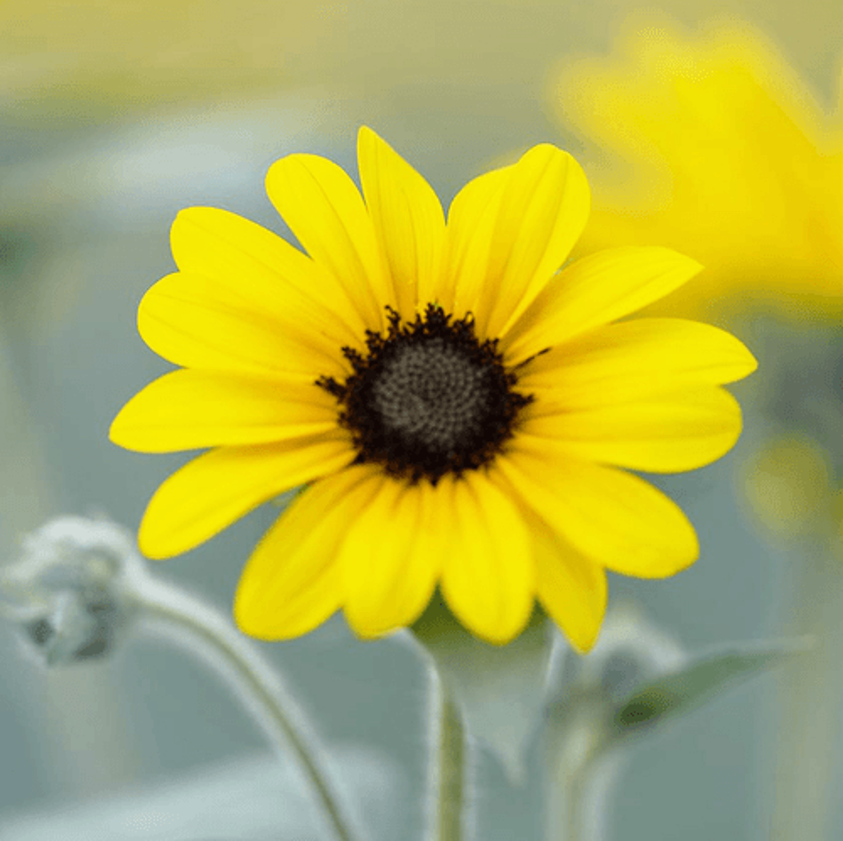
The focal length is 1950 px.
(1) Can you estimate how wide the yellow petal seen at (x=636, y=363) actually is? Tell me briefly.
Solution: About 0.9 centimeters.
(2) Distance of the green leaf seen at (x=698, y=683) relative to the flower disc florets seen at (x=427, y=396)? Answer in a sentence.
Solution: The distance is about 5.2 centimeters.
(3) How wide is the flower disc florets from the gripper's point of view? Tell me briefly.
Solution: About 2.6 centimeters.
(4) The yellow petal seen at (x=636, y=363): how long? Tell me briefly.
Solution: close to 2.5 centimeters
